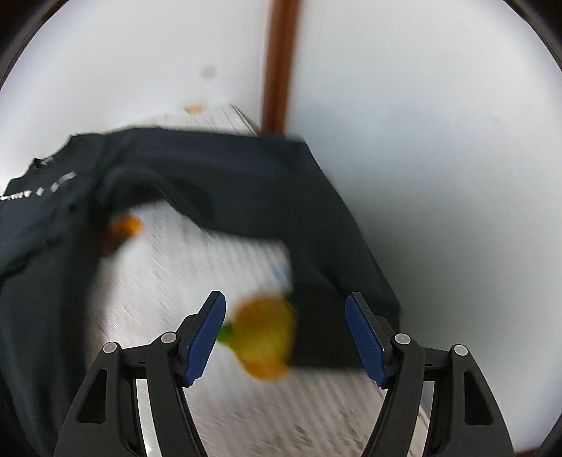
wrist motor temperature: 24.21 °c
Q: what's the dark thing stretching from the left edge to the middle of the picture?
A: a dark long-sleeved garment
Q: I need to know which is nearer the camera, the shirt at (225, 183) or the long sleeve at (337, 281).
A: the long sleeve
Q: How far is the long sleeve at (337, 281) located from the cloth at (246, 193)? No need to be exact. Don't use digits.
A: twelve centimetres
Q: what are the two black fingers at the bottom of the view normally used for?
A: gripping and picking things up
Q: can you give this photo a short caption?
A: a robot gripper hovers over a dark long-sleeved garment laid out on a pale patterned surface.
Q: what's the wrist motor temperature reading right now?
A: the wrist motor is at 24.21 °c.
